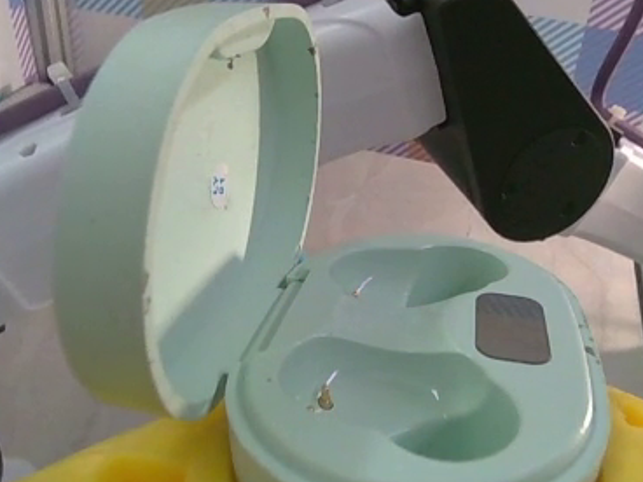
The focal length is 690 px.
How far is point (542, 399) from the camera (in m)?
0.068
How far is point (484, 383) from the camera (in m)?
0.070
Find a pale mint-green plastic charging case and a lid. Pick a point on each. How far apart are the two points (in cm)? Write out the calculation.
Pale mint-green plastic charging case: at (407, 458), depth ≈ 5.9 cm
Lid: at (189, 165), depth ≈ 7.9 cm
Gap in the image plane ≈ 3.6 cm
Depth gap = 7.9 − 5.9 = 2.0 cm
Straight-line distance = √(gap in the image plane² + depth gap²) = √(3.6² + 2.0²) = 4.1 cm
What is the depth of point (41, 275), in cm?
22.4
